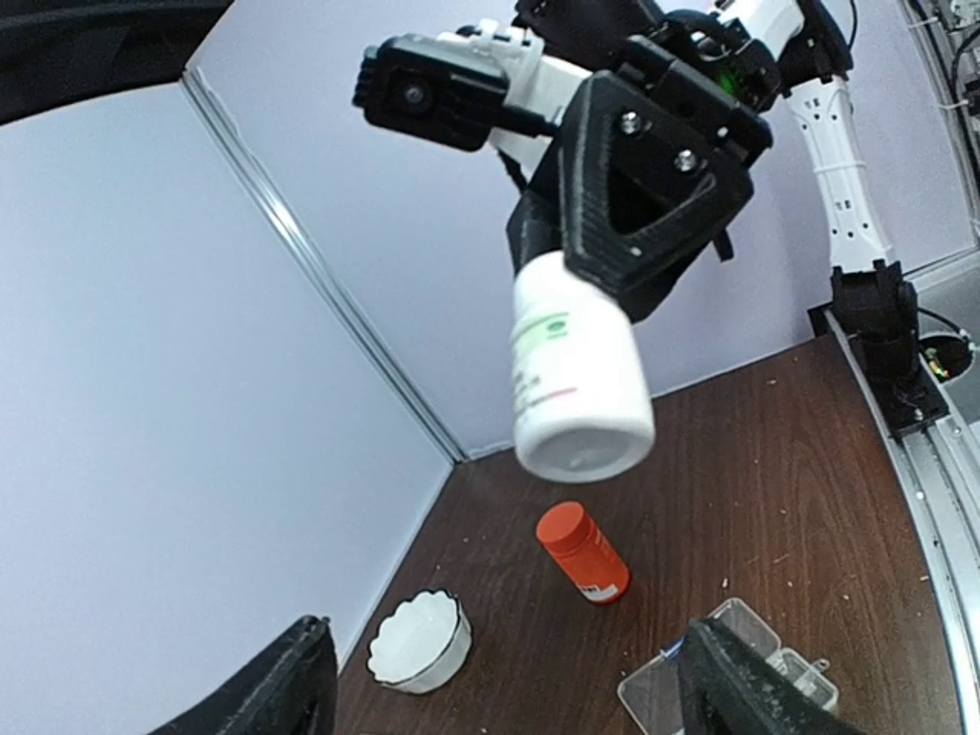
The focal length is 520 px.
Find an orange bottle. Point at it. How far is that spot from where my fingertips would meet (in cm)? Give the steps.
Where the fingertips would meet: at (510, 650), depth ≈ 9.3 cm
Orange bottle: at (570, 535), depth ≈ 45.5 cm
Forward = object depth − fingertip depth = 45.5 − 9.3 = 36.2 cm
Right of the fingertips ≈ 5.9 cm
Down from the fingertips ≈ 8.6 cm
Total distance = √(forward² + right² + down²) = √(36.2² + 5.9² + 8.6²) = 37.7 cm
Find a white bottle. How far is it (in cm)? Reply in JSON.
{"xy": [584, 412], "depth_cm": 9.6}
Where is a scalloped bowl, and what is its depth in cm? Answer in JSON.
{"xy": [431, 623], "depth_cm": 59.0}
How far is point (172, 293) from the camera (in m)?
0.66
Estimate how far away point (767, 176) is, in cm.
59.6
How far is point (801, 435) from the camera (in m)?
0.51
